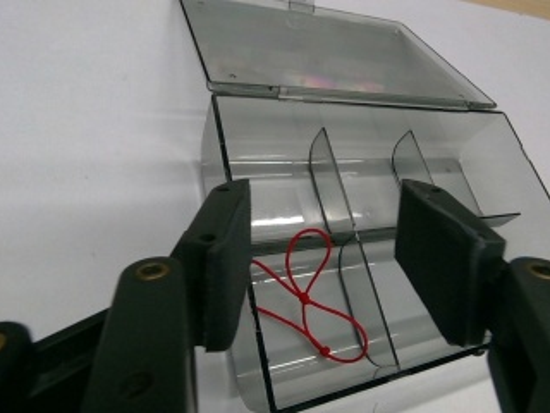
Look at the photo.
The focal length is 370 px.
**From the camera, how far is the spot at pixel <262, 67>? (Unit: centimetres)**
19.5

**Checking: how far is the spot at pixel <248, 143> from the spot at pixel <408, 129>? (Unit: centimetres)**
9.4

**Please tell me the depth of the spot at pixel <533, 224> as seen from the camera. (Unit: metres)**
0.204

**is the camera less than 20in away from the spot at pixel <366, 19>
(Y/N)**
Y

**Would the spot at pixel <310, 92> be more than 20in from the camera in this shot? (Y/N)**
N

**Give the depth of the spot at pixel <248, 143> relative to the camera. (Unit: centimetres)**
20.2

